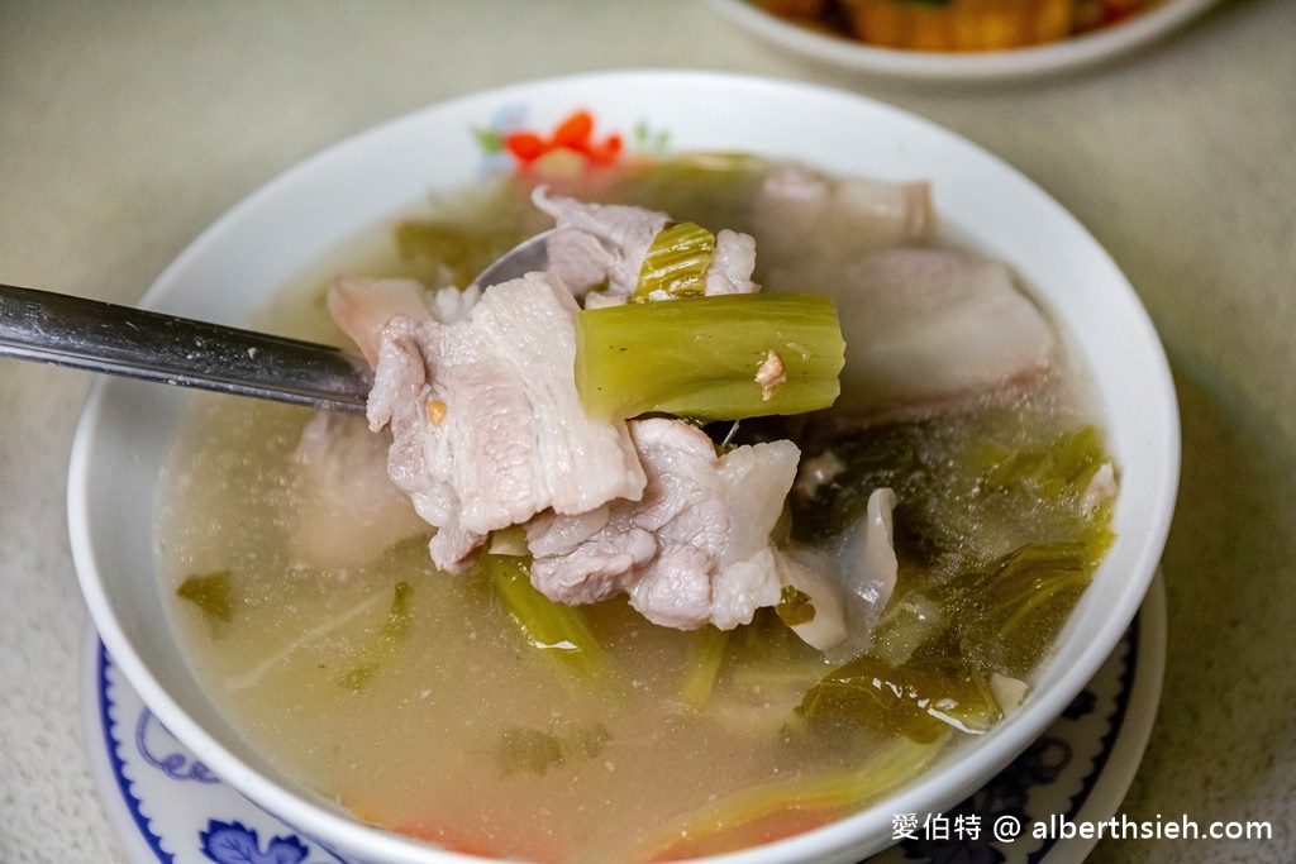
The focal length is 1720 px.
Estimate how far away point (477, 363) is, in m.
0.271
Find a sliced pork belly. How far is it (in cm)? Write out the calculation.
Position in the image: (495, 419)
Opposite edges: (456, 323), (532, 518)
Apparent size = sqrt((532 - 456)^2 + (518 - 323)^2) = 209 px
Real size: about 3.2 cm
Distance = focal length * real size / apparent size = 1720 * 3.2 / 209 = 26.3 cm
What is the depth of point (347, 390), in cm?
29.0
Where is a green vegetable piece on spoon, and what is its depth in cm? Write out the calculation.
Position in the image: (710, 358)
Opposite edges: (576, 363), (846, 349)
Apparent size = sqrt((846 - 576)^2 + (363 - 349)^2) = 270 px
Real size: about 4.1 cm
Distance = focal length * real size / apparent size = 1720 * 4.1 / 270 = 26.1 cm
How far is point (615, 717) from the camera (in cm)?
27.3
